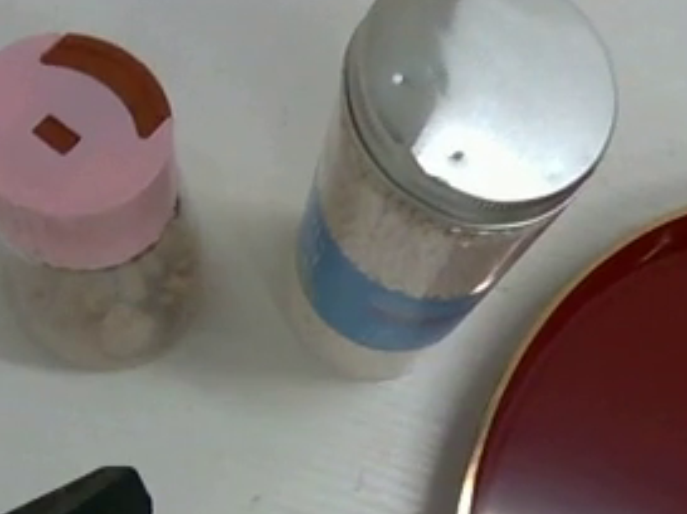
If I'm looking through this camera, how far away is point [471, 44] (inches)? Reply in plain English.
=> From where the picture was taken, point [471, 44] is about 8.3 in away.
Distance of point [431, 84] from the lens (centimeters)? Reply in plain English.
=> The camera is separated from point [431, 84] by 20.7 cm.
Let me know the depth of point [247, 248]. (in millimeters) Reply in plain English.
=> From where the picture was taken, point [247, 248] is about 348 mm away.
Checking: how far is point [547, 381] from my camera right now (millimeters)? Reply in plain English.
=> From the viewpoint of this photo, point [547, 381] is 344 mm away.
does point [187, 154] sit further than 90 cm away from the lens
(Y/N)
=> N
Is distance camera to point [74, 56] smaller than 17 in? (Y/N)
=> Y
